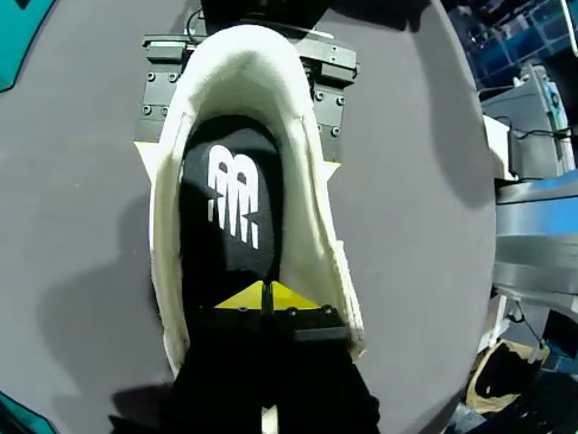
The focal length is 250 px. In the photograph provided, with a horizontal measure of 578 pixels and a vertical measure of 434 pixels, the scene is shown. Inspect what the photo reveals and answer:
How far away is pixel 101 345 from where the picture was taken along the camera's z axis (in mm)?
149

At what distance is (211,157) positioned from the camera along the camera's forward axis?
0.453 feet

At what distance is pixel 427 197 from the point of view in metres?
0.23

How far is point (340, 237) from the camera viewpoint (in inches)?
8.05

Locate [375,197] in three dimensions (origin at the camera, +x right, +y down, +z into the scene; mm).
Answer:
(76, -16, 214)

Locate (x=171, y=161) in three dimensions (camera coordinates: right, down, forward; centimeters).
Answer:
(-4.8, -2.2, 9.3)

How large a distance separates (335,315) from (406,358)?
220mm

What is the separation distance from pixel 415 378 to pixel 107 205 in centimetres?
36.9

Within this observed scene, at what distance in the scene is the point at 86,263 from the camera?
149 mm

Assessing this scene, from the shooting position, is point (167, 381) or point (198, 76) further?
point (167, 381)

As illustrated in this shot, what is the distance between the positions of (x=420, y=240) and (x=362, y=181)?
0.09 meters

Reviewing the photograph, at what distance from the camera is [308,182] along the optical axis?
0.346ft

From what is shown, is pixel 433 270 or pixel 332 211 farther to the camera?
pixel 433 270

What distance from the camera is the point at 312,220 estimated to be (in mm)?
107

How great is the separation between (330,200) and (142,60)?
204 mm

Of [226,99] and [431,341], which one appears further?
[431,341]

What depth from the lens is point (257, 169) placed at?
0.477 feet

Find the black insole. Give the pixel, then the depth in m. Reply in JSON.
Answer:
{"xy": [228, 193], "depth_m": 0.141}
